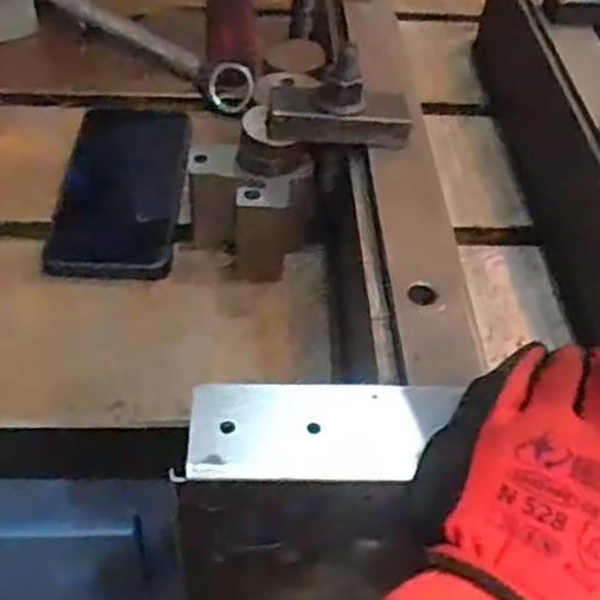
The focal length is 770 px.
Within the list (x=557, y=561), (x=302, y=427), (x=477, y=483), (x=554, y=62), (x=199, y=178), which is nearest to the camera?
(x=557, y=561)

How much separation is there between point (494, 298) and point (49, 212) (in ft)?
0.963

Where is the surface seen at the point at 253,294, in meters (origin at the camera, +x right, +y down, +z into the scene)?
(-0.028, -0.003, 0.466)

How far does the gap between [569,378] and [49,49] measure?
519 mm

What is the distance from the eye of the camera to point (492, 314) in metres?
0.473

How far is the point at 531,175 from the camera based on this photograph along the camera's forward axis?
57.1cm

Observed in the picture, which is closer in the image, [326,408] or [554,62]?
[326,408]

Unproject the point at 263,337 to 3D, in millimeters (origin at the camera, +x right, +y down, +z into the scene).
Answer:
(-21, 22, 445)

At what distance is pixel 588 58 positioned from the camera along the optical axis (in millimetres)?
528

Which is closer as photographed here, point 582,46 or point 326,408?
point 326,408

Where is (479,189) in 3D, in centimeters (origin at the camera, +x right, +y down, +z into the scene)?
(12.8, -7.8, 55.3)

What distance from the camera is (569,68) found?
520 mm

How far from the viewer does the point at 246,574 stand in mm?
350

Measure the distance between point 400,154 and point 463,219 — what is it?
4.19 inches

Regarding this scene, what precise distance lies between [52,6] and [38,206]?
0.849 ft

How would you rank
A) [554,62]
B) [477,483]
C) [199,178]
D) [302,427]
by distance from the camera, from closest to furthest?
[477,483]
[302,427]
[199,178]
[554,62]

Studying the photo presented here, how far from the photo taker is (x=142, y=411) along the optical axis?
40.5cm

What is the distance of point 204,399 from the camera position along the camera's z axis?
1.037ft

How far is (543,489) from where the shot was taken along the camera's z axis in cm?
26.3

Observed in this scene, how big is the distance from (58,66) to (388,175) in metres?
0.334

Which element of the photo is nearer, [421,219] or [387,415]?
[387,415]

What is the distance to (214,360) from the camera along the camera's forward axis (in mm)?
430

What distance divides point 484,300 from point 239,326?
6.13 inches
